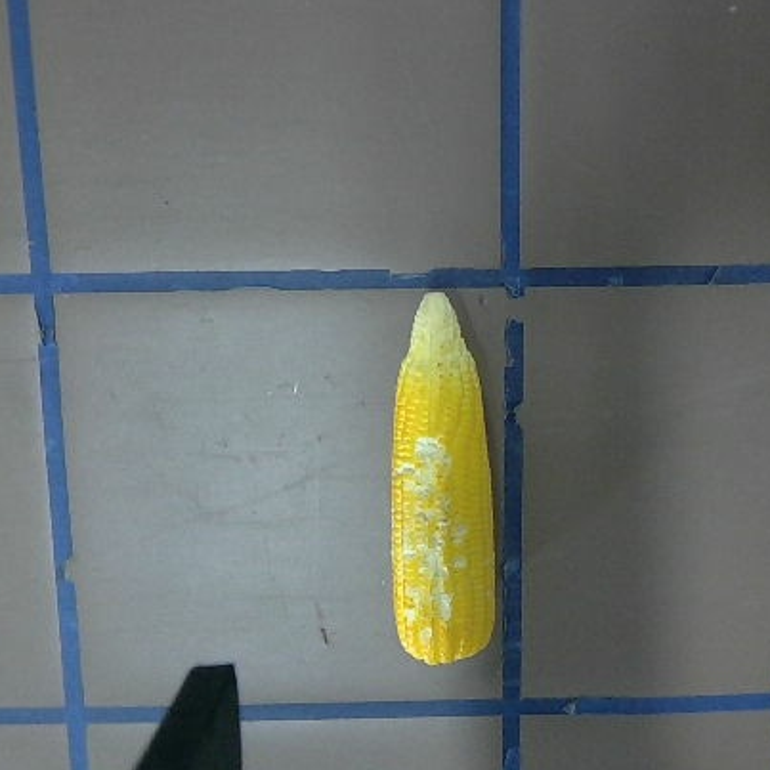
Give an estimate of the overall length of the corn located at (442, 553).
6.9 in
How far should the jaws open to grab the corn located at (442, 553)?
1.8 in
